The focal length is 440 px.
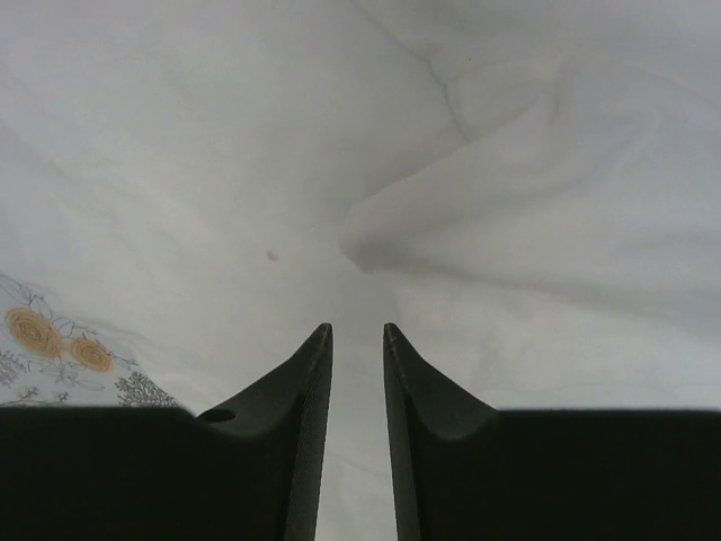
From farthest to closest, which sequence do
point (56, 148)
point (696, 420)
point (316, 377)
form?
point (56, 148)
point (316, 377)
point (696, 420)

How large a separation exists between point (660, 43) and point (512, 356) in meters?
0.13

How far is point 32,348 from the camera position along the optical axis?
29.1 cm

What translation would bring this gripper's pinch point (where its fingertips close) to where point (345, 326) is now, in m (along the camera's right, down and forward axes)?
(-0.006, 0.006, 0.069)

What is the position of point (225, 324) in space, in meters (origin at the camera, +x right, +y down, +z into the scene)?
(-0.072, 0.026, 0.237)

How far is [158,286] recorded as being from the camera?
23.4 cm

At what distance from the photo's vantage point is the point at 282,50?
0.530 feet

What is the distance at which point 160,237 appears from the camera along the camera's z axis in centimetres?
21.7

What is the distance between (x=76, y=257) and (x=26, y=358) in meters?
0.12

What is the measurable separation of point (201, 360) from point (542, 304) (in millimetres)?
187

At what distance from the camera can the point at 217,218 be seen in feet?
0.67

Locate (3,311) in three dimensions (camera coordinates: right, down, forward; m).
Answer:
(-0.227, 0.023, 0.279)

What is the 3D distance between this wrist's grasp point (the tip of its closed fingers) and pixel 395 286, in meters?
0.06

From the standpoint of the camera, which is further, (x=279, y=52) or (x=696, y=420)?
(x=279, y=52)

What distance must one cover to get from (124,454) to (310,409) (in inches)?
2.52

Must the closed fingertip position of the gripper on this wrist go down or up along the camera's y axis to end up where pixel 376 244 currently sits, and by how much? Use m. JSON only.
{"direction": "up", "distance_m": 0.033}

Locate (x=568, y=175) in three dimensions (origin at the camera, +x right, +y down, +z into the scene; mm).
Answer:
(75, -36, 160)

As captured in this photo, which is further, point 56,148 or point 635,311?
point 56,148

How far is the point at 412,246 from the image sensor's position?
0.619 ft

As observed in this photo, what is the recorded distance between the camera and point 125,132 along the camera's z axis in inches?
7.59

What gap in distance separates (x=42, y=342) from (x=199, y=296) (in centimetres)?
13.8

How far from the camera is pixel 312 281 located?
209mm

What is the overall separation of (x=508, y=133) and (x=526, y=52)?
1.04 inches

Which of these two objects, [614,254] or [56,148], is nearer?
[614,254]

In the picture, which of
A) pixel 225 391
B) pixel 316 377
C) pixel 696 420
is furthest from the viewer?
pixel 225 391

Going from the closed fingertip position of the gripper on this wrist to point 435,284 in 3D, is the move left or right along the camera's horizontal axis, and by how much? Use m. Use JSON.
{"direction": "right", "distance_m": 0.034}

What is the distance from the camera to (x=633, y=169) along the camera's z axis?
6.05 inches
